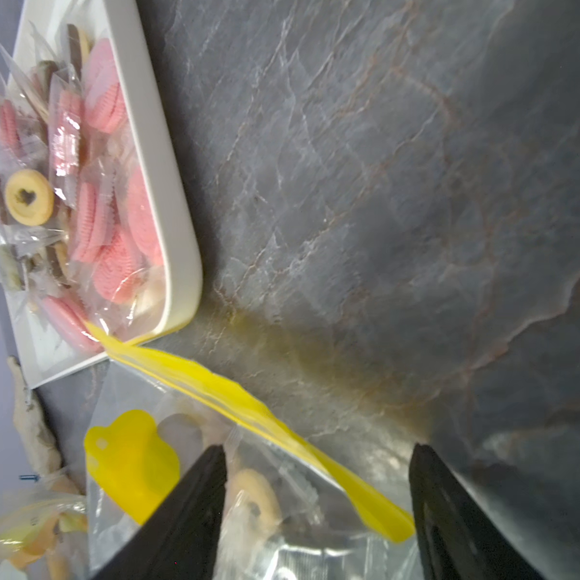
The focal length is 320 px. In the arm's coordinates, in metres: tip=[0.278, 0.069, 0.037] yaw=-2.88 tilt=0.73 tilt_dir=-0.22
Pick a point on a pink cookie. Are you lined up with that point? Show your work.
Pink cookie: at (143, 230)
Going straight down, the gripper lands at: (365, 423)
Offset right in the picture: about -0.119 m
Offset up in the picture: about 0.063 m
Picture right, in the arm's axes = (cos(yaw), sin(yaw)) = (cos(-2.88), sin(-2.88)) = (-0.966, -0.259)
Picture up, in the arm's axes = (-sin(yaw), cos(yaw)) = (0.259, -0.966)
Move = offset right * picture right + offset up * picture up = -0.119 * (-0.966, -0.259) + 0.063 * (0.259, -0.966) = (0.131, -0.030) m
Target = tip + move = (0.278, 0.069) + (0.131, -0.030) = (0.409, 0.039) m
Distance to move = sqrt(0.131^2 + (-0.030)^2) = 0.134 m
Lined up (within 0.02 m)? 0.134 >= 0.02, so no
